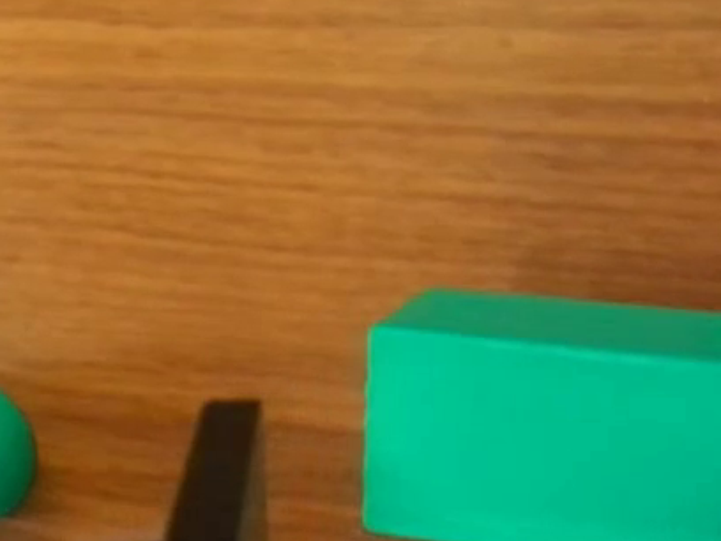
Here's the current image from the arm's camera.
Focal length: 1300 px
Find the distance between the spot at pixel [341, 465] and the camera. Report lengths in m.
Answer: 0.259 m
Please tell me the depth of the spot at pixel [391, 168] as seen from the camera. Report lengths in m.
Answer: 0.246 m
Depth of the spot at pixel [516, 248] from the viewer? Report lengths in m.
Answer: 0.241 m
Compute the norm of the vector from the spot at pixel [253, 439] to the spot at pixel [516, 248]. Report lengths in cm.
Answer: 11.0 cm
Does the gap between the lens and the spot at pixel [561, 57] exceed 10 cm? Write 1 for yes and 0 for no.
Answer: 1
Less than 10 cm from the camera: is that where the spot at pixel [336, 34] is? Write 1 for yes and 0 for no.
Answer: 0
